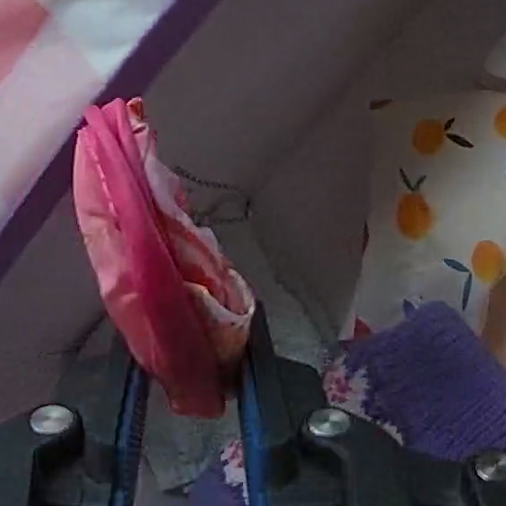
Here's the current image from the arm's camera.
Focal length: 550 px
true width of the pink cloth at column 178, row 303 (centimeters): 2.2
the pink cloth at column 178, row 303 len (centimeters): 5.3
